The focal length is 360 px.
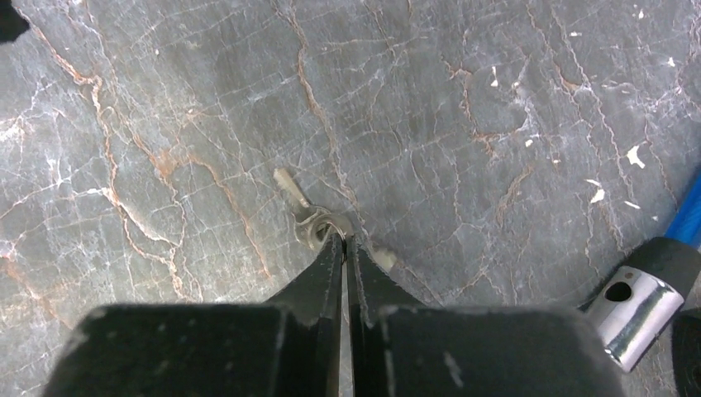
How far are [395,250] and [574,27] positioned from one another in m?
0.13

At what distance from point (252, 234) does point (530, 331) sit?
0.14 m

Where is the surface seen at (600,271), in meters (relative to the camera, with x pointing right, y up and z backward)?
(0.120, -0.034, -0.169)

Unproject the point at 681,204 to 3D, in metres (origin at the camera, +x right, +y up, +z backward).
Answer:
(0.158, -0.002, -0.168)

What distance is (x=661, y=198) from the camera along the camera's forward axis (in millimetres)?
168

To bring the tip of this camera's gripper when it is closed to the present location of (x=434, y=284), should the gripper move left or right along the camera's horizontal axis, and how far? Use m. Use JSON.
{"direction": "right", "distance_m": 0.041}

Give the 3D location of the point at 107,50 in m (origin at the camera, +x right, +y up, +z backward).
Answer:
(-0.104, 0.064, -0.153)

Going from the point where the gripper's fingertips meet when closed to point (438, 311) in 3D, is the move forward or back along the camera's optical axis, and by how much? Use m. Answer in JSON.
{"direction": "back", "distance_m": 0.115}

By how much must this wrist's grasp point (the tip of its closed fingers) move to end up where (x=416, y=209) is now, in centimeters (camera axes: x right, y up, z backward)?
(3.2, 1.2, -1.3)

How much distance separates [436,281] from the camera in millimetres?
165

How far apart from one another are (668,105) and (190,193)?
22.4 cm

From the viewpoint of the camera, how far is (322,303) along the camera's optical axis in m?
0.08

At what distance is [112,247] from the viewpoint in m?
0.16

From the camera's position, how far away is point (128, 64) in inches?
6.04

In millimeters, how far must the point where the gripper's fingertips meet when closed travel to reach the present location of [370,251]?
19

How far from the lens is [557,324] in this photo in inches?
1.30

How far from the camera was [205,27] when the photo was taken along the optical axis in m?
0.15

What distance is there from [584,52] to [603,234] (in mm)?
85

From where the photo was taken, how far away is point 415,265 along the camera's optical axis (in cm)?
16.4

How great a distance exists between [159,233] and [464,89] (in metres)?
0.15

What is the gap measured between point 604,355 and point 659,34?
0.656 ft

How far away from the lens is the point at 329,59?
0.516ft
